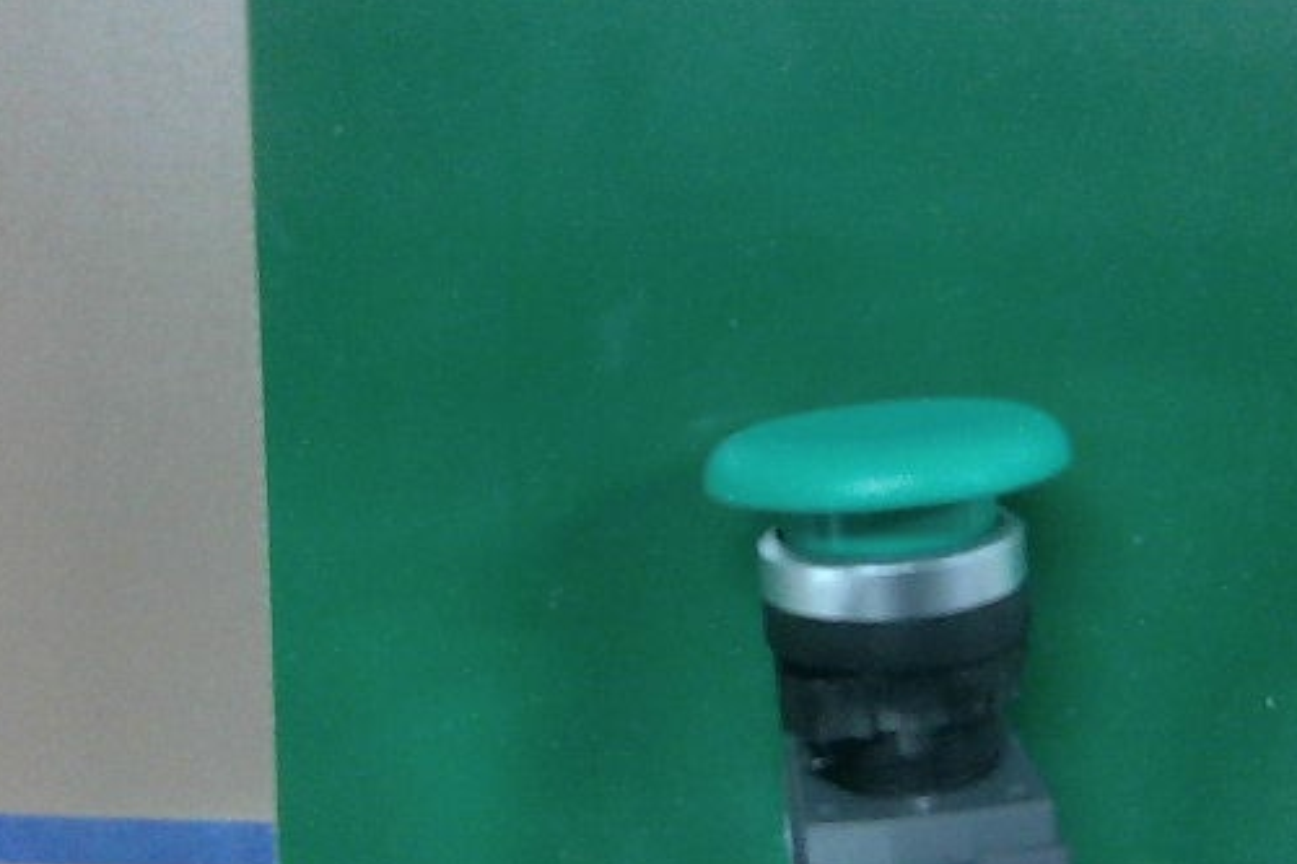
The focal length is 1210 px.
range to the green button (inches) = 4.9
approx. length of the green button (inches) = 1.6
